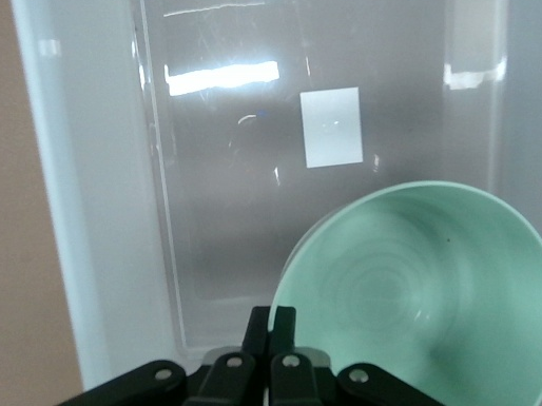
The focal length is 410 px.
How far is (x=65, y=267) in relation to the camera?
0.172 metres

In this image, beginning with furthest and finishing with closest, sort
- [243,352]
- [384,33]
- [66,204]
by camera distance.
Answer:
1. [384,33]
2. [66,204]
3. [243,352]

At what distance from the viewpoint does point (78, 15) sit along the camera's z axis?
220 millimetres

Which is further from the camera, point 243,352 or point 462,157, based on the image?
point 462,157

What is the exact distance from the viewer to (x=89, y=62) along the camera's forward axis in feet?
0.746

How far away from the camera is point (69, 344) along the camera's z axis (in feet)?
0.925

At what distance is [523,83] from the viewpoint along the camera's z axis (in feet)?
0.797

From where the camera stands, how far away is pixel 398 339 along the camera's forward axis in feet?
0.722

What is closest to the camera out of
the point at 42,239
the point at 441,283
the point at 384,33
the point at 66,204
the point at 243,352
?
the point at 243,352

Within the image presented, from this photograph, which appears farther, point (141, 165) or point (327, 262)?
point (141, 165)

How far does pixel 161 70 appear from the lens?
0.790 feet

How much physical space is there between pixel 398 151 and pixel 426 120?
0.026 m

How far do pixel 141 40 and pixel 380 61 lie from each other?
0.140 metres

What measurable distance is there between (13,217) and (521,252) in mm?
280

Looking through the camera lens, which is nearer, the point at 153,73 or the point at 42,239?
the point at 153,73

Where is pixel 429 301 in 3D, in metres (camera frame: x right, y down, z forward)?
(0.086, 0.053, 0.217)

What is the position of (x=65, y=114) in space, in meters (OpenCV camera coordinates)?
(-0.111, -0.048, 0.228)

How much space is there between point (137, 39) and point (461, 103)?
19.8 centimetres

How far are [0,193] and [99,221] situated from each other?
6.4cm

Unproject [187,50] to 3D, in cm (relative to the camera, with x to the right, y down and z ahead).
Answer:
(-4.9, -8.9, 23.9)

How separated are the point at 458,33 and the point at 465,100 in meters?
0.041

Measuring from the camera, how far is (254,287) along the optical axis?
0.897 feet

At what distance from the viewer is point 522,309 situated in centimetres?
17.2
